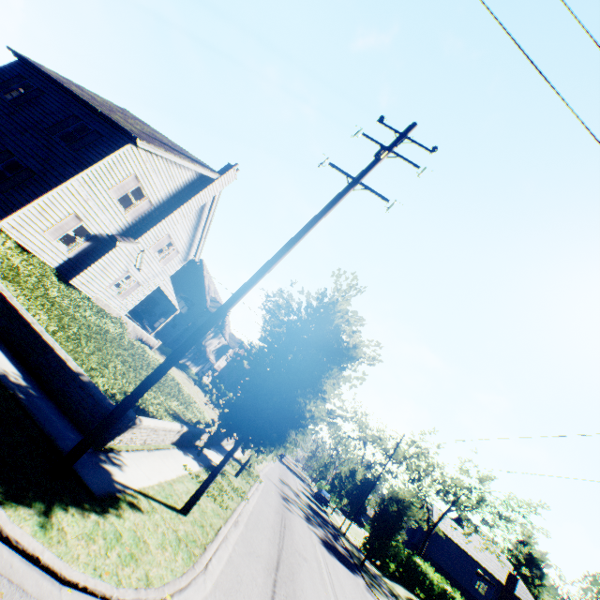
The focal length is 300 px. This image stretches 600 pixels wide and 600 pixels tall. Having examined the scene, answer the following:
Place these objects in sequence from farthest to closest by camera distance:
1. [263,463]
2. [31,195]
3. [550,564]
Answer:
[550,564], [263,463], [31,195]

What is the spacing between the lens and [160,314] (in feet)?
123

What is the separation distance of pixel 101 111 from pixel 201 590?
780 inches

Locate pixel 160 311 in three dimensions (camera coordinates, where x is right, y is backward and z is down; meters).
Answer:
(-17.42, -37.53, 1.47)

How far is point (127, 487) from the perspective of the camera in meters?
6.32

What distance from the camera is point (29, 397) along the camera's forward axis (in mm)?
6320

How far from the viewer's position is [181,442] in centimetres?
1228

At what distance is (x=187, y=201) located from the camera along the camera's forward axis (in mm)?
19141

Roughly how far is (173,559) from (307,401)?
3.83 metres

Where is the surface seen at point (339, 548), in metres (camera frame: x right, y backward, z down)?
(2.91, -21.92, 18.19)

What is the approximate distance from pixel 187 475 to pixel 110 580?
6177 mm

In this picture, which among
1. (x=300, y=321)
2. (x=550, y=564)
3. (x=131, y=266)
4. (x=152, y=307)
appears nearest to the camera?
(x=300, y=321)

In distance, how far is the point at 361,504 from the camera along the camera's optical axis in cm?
3133

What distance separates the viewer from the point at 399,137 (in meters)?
8.88

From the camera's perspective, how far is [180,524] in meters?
6.72

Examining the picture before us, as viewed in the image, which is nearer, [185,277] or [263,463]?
[263,463]

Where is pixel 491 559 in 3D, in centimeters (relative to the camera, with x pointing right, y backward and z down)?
(2596, -4062, 3510)

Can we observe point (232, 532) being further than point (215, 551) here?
Yes

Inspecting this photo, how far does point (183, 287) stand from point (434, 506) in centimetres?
4712

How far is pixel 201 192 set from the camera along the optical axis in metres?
19.5

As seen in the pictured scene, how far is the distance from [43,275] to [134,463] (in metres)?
12.0

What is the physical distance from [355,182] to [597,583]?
11115 centimetres

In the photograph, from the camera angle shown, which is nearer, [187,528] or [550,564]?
[187,528]
